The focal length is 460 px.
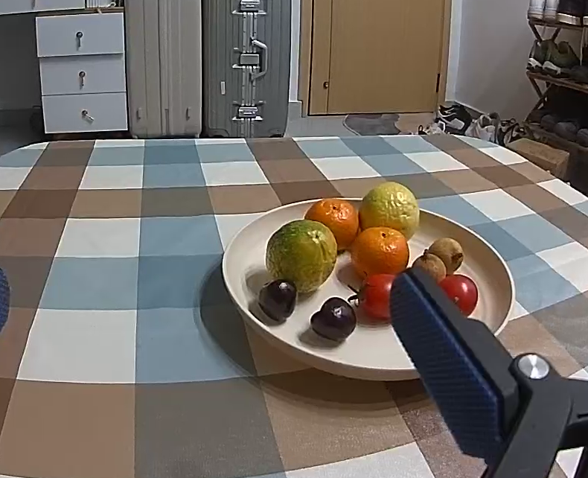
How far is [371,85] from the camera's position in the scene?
2440mm

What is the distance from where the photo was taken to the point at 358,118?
2407mm

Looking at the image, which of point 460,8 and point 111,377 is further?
point 460,8

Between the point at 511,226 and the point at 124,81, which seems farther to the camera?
the point at 124,81

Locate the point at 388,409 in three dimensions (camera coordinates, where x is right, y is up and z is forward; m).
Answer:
(0.052, -0.091, 0.229)

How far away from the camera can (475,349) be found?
0.281 ft

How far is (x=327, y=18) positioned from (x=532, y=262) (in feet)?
7.030

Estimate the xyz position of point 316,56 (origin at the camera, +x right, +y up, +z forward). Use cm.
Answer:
(13.9, 93.3, 225.7)

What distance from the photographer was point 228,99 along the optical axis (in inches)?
67.19

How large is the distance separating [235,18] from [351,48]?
0.928 m

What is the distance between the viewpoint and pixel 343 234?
0.342 m

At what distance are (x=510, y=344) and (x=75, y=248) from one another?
322 millimetres

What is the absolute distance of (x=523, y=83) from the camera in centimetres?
203.5

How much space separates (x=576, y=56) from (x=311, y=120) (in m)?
1.372

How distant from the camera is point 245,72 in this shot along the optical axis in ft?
5.465

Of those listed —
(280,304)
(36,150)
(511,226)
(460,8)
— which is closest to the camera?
(280,304)

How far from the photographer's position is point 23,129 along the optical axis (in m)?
1.806
